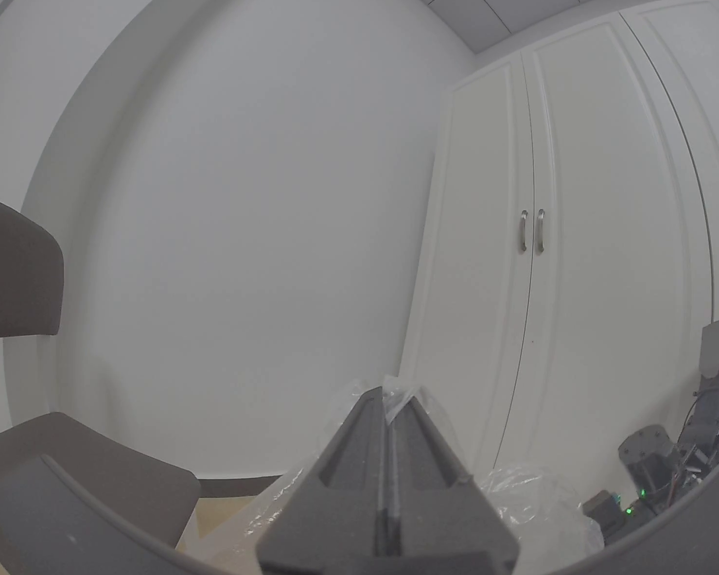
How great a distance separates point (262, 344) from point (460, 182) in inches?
33.17

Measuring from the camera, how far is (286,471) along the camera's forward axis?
33.12 inches

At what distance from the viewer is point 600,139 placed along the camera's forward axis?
0.366 metres

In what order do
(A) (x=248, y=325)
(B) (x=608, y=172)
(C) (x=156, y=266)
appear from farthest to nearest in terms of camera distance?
(A) (x=248, y=325) > (C) (x=156, y=266) > (B) (x=608, y=172)

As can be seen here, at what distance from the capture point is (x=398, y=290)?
1.088m

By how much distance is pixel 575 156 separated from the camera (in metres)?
0.425

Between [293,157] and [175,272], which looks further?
[293,157]

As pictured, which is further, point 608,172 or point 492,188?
point 492,188

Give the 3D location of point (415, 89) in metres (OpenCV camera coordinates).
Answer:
(0.280, -1.059, 1.079)

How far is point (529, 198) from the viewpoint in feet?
1.750

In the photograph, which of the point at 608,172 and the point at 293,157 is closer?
the point at 608,172

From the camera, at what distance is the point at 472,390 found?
0.595 meters

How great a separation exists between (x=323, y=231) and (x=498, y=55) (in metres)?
1.843

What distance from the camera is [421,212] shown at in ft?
3.633

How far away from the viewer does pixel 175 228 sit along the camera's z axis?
2.076 ft

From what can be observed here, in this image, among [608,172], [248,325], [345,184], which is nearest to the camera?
[608,172]

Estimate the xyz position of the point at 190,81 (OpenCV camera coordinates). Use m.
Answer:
(-0.579, -0.650, 0.575)

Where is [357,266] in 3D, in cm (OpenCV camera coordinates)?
(-1.1, -8.1, 96.8)

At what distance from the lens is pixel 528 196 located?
1.758 feet

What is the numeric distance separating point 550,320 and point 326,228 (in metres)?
0.750

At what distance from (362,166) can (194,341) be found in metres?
0.871

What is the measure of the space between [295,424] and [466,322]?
701 mm

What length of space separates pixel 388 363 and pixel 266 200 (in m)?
0.810
